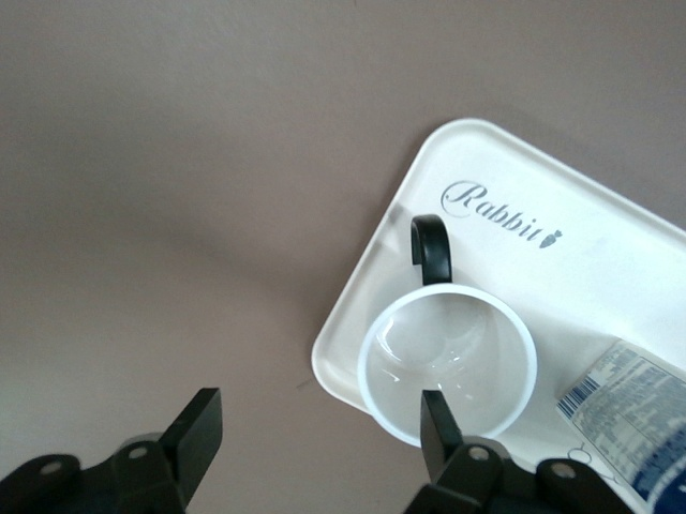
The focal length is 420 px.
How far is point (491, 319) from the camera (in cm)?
28.4
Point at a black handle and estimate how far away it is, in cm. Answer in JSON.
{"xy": [430, 235], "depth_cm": 22.7}
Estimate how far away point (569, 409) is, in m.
0.296
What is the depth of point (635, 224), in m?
0.285
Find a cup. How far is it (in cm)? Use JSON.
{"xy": [448, 337], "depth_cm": 30.6}
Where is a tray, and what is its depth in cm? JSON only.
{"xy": [590, 267], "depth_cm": 29.2}
